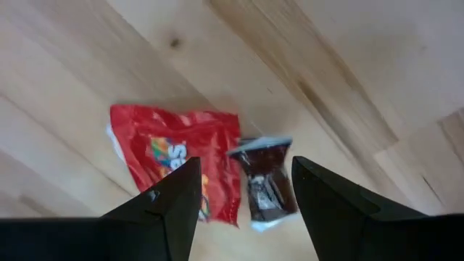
### Please tell me the depth of the red candy at (162,136) as seen from the camera. (Unit: centimeters)
12.8 centimetres

### How should I move — left/right, up/down — so the gripper aims at the red candy at (162,136)? (Unit: centimeters)
4.8 centimetres to the left and 0.7 centimetres up

